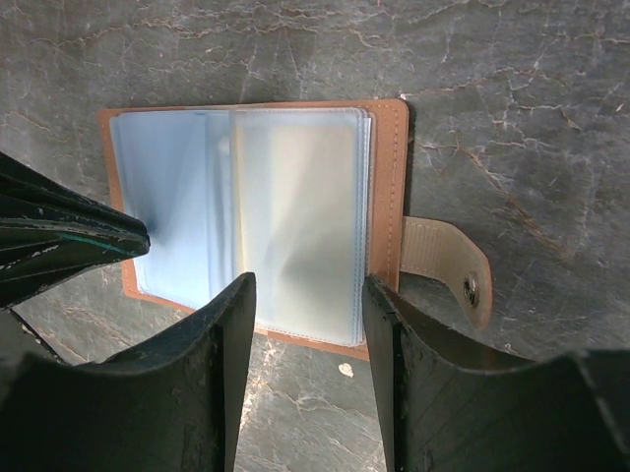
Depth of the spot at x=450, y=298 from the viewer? It's about 14.3 cm away.
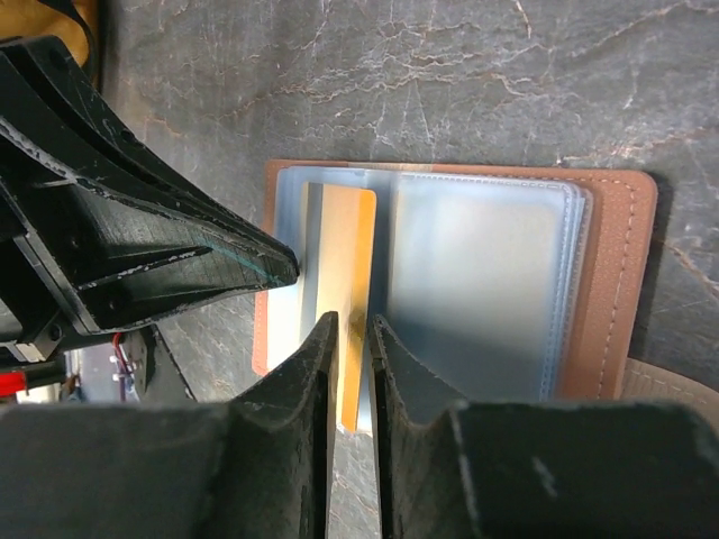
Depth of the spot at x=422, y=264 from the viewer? It's about 13.3 cm away.
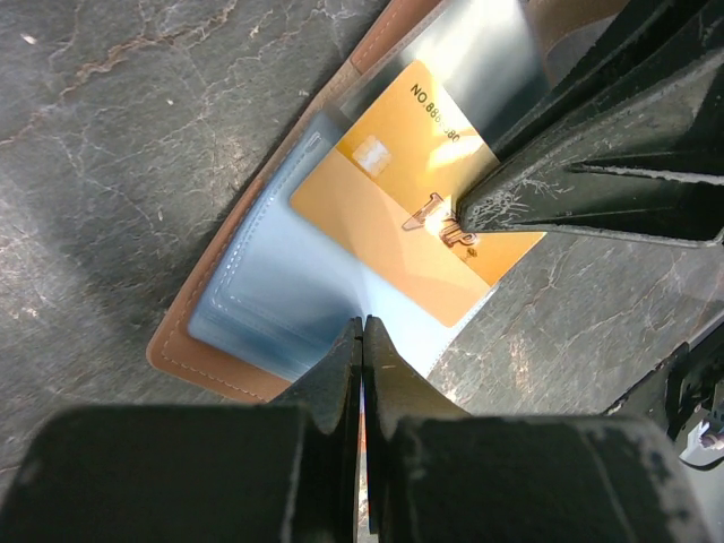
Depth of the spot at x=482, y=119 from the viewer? It's about 15.5 cm away.
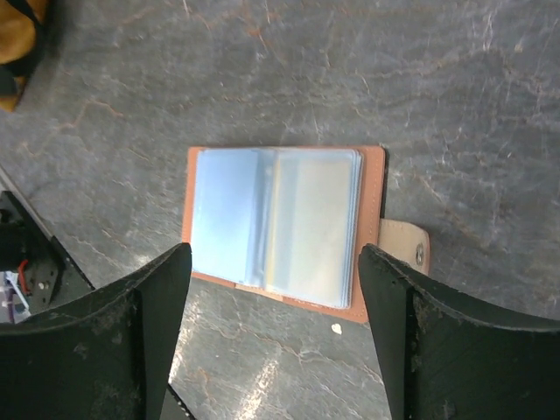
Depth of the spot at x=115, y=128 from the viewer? It's about 34.9 cm away.
